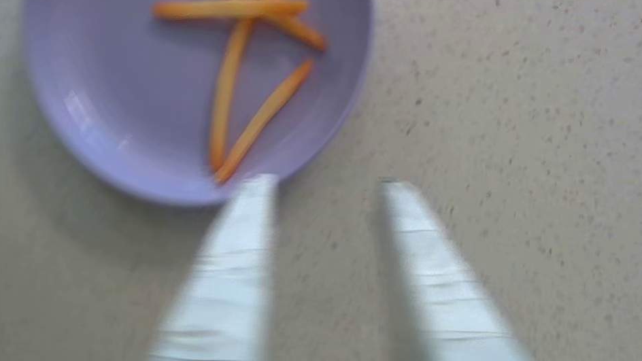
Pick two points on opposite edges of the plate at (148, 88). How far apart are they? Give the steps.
Real size ≈ 18.5 cm
Edge pixels: (33, 88), (360, 88)
Size in pixels = 360 − 33 = 327 px
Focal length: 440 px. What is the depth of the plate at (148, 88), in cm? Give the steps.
Distance = focal length × real size ÷ size in pixels = 440 × 18.5 ÷ 327 = 24.9 cm
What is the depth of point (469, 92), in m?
0.26
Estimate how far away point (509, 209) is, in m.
0.26
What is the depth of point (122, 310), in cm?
28.1
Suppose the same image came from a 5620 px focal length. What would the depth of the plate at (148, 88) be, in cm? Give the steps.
Distance = focal length × real size ÷ size in pixels = 5620 × 18.5 ÷ 327 = 318.0 cm
